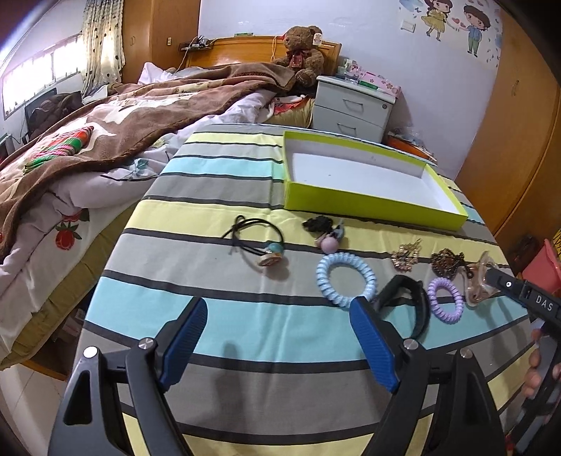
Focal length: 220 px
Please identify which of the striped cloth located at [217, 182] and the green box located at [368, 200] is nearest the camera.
the green box
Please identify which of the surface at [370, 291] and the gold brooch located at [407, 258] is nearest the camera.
the surface at [370, 291]
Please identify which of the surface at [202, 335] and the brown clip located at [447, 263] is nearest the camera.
the surface at [202, 335]
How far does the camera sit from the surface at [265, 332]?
roughly 14.4 cm
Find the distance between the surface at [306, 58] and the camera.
roughly 85.5 cm
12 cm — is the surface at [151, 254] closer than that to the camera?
no
